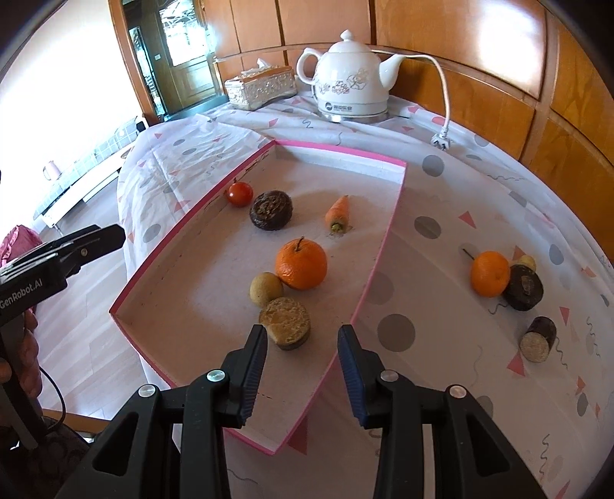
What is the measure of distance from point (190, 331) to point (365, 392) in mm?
159

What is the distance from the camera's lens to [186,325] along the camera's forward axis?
182 millimetres

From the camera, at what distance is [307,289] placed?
189 mm

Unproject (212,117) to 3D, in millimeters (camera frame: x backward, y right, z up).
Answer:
(-526, -248, 420)

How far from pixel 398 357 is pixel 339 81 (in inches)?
17.17

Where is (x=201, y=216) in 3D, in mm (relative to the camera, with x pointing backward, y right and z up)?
(-239, -110, 57)

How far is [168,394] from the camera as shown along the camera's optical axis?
0.07 meters

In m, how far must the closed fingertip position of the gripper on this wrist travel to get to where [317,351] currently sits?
0.04

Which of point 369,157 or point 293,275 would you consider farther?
point 369,157

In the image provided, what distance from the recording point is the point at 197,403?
0.06 metres

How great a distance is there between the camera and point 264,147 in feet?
0.95

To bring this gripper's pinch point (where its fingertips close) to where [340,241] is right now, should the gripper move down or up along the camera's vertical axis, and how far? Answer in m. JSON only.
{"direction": "up", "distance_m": 0.061}

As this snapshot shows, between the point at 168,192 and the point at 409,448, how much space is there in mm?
395

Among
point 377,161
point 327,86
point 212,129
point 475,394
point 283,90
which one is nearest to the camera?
point 475,394

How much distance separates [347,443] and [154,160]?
595 mm

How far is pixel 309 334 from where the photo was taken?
0.16m

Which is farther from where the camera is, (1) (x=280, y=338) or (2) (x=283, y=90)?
(2) (x=283, y=90)

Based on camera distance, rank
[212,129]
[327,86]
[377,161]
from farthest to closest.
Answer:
[212,129] > [327,86] > [377,161]

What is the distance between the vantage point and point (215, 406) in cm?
6.3

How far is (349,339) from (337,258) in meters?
0.11

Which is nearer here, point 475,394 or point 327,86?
point 475,394

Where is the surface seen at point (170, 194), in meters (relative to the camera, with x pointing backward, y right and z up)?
(-0.309, -0.199, 0.112)

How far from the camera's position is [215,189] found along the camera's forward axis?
0.24 meters

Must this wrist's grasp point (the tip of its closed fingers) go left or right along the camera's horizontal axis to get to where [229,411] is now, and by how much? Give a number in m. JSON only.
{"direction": "left", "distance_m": 0.024}

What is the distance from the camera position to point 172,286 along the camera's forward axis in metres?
0.21

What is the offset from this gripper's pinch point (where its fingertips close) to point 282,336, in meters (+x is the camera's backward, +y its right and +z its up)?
(-0.017, -0.014, -0.007)

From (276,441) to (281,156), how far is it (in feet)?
1.08
